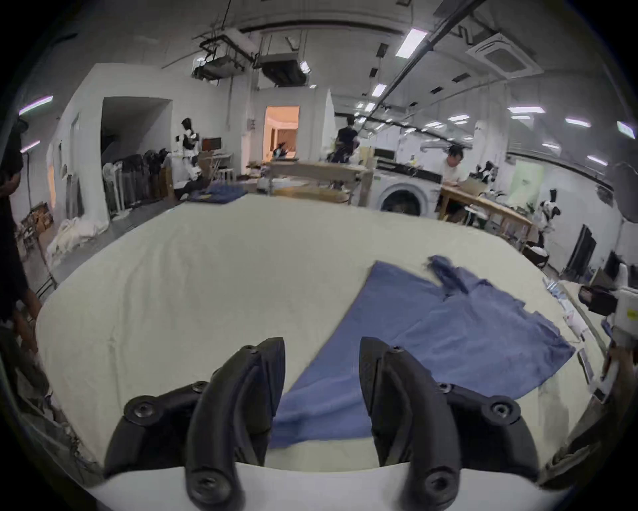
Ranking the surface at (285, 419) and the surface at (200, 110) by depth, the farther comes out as the surface at (200, 110).
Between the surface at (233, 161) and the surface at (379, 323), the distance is 6159mm.
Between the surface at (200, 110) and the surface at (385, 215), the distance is 5641mm.
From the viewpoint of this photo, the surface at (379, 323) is 292mm away.
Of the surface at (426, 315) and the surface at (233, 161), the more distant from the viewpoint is the surface at (233, 161).
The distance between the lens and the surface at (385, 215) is 903mm.
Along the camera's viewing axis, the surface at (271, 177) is 1547mm out.
